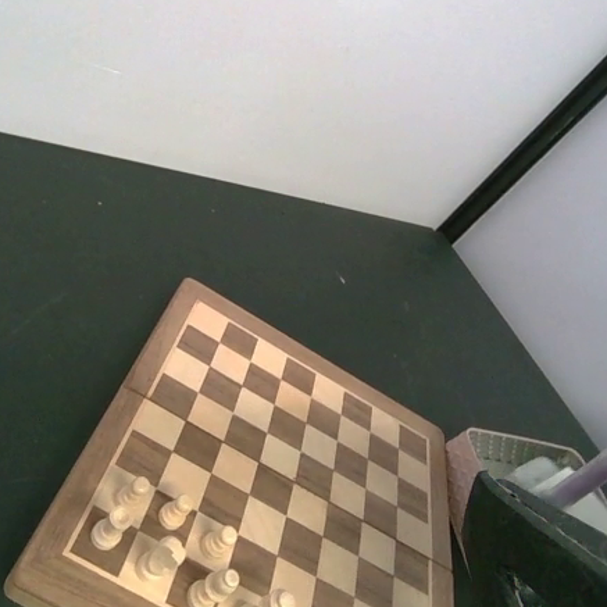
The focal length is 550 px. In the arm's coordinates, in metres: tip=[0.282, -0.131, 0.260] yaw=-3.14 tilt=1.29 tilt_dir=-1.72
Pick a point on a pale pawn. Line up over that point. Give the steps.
Pale pawn: pixel (213, 589)
Going straight down, the gripper lands: below the image
Error right in the image ~ 0.089 m
Error up in the image ~ 0.061 m
Image right, in the arm's axes = (cos(yaw), sin(yaw)) = (cos(-3.14), sin(-3.14)) = (-1.000, -0.002)
Image up, in the arm's axes = (-sin(yaw), cos(yaw)) = (0.002, -1.000)
Move = error right * image right + error up * image up = 0.089 * (-1.000, -0.002) + 0.061 * (0.002, -1.000) = (-0.089, -0.061) m
Target = tip + move = (0.282, -0.131) + (-0.089, -0.061) = (0.193, -0.192) m
Length of the move = sqrt((-0.089)**2 + (-0.061)**2) = 0.108 m
Lined up before moving (within 0.02 m)? 0.108 >= 0.02, so no
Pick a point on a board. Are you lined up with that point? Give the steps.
Board: pixel (290, 453)
Going straight down, the gripper lands: below the image
Error right in the image ~ 0.162 m
Error up in the image ~ 0.179 m
Image right, in the arm's axes = (cos(yaw), sin(yaw)) = (cos(-3.14), sin(-3.14)) = (-1.000, -0.002)
Image up, in the arm's axes = (-sin(yaw), cos(yaw)) = (0.002, -1.000)
Move = error right * image right + error up * image up = 0.162 * (-1.000, -0.002) + 0.179 * (0.002, -1.000) = (-0.162, -0.179) m
Target = tip + move = (0.282, -0.131) + (-0.162, -0.179) = (0.120, -0.310) m
Length of the move = sqrt((-0.162)**2 + (-0.179)**2) = 0.241 m
Lined up (within 0.02 m)? 0.241 >= 0.02, so no
